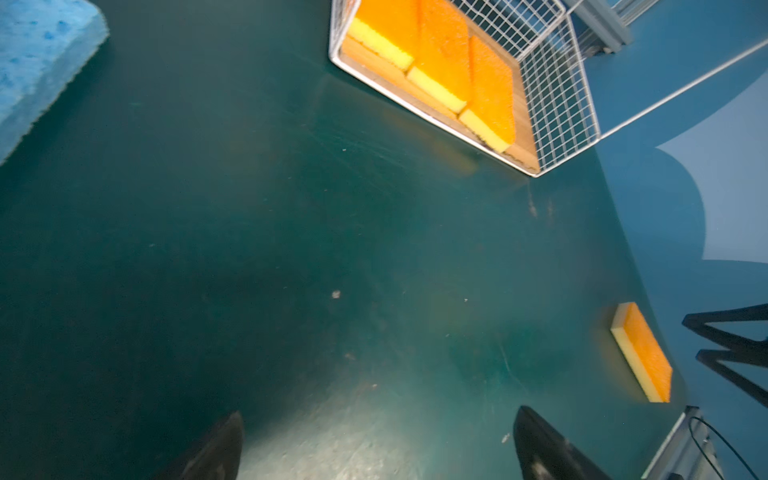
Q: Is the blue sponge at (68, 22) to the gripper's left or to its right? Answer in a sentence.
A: With respect to the fingers, the blue sponge at (68, 22) is located on the left.
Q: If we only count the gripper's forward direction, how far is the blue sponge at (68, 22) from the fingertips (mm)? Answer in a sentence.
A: To be level with the blue sponge at (68, 22), the gripper must still advance 94 mm.
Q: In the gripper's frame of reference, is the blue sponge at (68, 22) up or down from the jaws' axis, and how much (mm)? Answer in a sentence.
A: According to the wrist camera, the blue sponge at (68, 22) sits relative to the claw's center line at 121 mm up.
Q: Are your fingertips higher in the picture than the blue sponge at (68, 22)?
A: No.
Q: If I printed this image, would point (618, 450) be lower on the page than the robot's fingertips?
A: Yes.
